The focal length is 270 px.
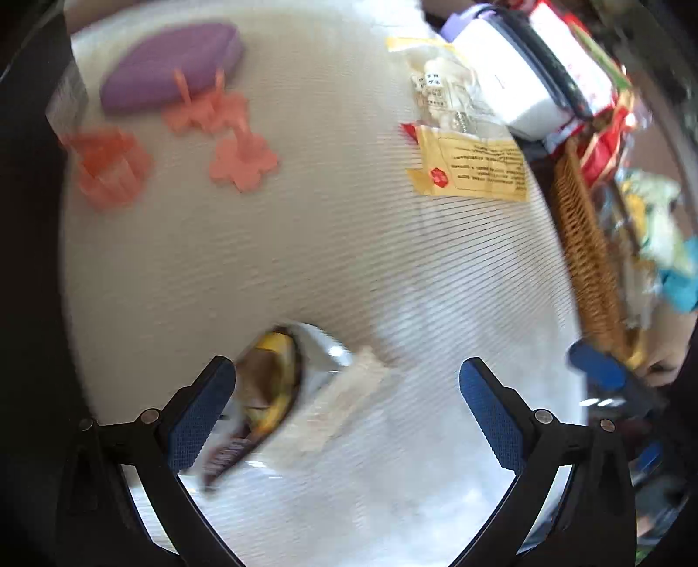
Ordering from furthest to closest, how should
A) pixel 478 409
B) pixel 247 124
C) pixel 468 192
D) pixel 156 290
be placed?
1. pixel 468 192
2. pixel 247 124
3. pixel 156 290
4. pixel 478 409

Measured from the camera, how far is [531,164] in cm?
31.5

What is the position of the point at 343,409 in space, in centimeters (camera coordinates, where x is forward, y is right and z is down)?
(18.4, -0.2, 9.5)

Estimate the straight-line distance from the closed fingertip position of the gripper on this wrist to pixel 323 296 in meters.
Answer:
0.070

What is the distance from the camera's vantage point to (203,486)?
136mm

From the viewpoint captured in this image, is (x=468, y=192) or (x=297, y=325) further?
(x=468, y=192)

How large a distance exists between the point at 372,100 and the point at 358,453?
1.119ft

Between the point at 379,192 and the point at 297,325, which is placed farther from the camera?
the point at 379,192

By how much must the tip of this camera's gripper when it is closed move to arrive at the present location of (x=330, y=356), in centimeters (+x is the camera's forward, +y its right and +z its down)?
(5.8, -1.1, 1.9)

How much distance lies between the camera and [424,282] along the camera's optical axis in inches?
8.83

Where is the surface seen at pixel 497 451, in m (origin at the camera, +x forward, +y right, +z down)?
(0.069, 0.053, 0.059)

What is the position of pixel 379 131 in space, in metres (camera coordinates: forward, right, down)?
(0.241, 0.033, -0.152)

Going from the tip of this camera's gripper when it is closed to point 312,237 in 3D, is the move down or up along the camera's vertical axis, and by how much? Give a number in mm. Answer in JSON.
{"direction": "up", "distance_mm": 68}

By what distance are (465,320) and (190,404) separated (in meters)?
0.229

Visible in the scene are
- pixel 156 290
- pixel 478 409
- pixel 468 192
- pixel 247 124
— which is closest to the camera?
pixel 478 409

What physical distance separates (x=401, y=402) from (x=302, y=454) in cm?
8.8

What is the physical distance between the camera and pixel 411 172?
242mm

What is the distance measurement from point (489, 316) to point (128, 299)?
1.041ft

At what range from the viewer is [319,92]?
0.749ft

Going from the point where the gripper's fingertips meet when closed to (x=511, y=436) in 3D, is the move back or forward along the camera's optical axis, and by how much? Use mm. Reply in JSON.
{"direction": "back", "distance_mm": 67}

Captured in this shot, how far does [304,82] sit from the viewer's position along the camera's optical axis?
22.5 centimetres

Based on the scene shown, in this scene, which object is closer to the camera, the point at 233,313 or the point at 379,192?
the point at 233,313

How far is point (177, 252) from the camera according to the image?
6.39 inches

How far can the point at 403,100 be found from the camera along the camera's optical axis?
0.261m

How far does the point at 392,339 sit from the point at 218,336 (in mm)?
130

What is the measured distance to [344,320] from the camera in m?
0.196

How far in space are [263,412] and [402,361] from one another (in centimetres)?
11.3
